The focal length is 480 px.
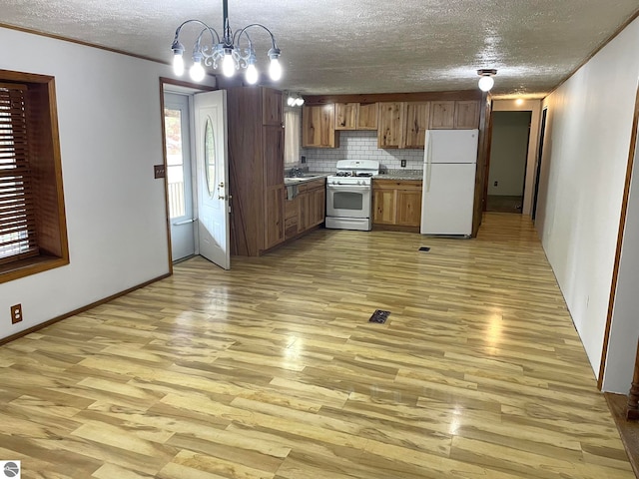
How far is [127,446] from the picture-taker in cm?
229

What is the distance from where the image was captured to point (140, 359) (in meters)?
3.20

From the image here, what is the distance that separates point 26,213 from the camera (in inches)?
146

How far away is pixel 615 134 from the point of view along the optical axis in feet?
10.1

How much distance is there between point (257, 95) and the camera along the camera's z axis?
5680mm

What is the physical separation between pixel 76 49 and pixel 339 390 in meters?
3.26

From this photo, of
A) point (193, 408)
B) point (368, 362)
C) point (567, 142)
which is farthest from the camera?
point (567, 142)

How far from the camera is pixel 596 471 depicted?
84.7 inches

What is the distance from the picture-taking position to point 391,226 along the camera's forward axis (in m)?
7.81

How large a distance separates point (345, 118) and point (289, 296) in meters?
4.30

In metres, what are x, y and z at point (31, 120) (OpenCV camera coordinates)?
(-2.18, -0.90, 3.63)

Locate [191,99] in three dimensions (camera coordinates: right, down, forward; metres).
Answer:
(-1.50, -1.64, 5.62)

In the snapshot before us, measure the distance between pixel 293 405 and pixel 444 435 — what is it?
0.82m

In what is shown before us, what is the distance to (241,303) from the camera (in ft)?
14.1

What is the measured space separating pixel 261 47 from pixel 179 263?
281 cm

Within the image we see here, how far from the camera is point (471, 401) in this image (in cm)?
273

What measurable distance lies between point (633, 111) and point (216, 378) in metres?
2.89

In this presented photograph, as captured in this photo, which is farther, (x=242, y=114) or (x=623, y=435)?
(x=242, y=114)

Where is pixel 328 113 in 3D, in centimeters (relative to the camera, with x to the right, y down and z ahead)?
(16, -211, 799)

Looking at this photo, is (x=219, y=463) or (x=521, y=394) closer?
(x=219, y=463)

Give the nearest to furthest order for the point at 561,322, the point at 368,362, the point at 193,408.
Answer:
1. the point at 193,408
2. the point at 368,362
3. the point at 561,322

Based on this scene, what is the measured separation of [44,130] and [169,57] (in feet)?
4.59

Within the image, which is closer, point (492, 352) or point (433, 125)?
point (492, 352)
